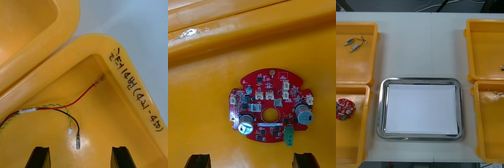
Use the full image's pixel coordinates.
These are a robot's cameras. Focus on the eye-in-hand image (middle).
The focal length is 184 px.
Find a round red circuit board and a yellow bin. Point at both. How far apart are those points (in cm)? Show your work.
Round red circuit board: at (270, 106), depth ~ 19.9 cm
Yellow bin: at (187, 110), depth ~ 21.0 cm
Difference in the image plane ~ 9.4 cm
Depth difference = 21.0 - 19.9 = 1.1 cm
Straight-line distance = sqrt(difference in the image plane**2 + depth difference**2) = sqrt(9.4**2 + 1.1**2) = 9.5 cm
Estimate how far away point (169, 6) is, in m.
0.195
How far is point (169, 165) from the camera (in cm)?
22.1
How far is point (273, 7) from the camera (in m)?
0.133
